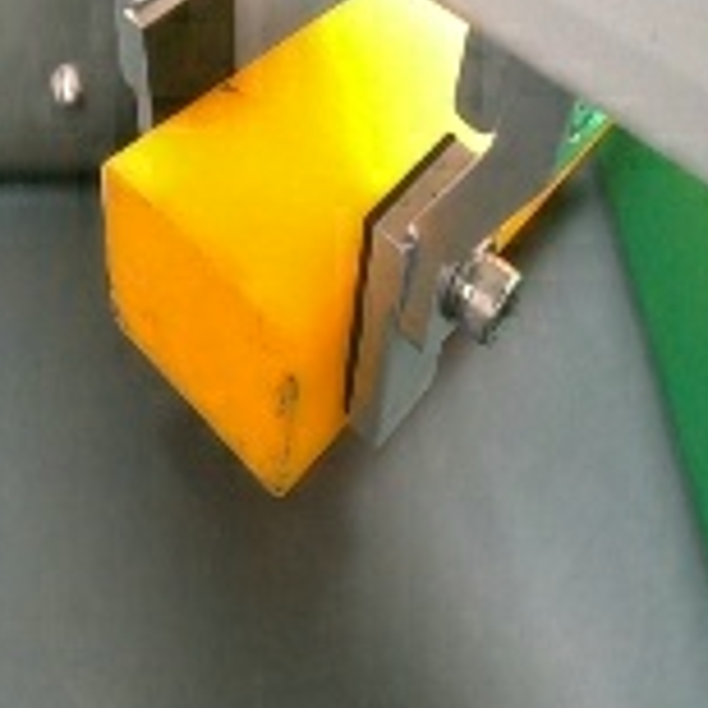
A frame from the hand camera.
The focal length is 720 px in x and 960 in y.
- If I'm looking through this camera, how far away is the spot at (89, 696)?
A) 143 mm
B) 73 mm
- A
- Does the camera see the spot at (328, 48) from a shorter distance than the spot at (314, 360)?
A) Yes
B) No
- B
- Which is the far one, the spot at (250, 241) or the spot at (540, 558)?
A) the spot at (250, 241)
B) the spot at (540, 558)
- B
- How much distance separates the camera from the spot at (521, 416)?
A) 111 mm
B) 197 mm
C) 63 mm
- B
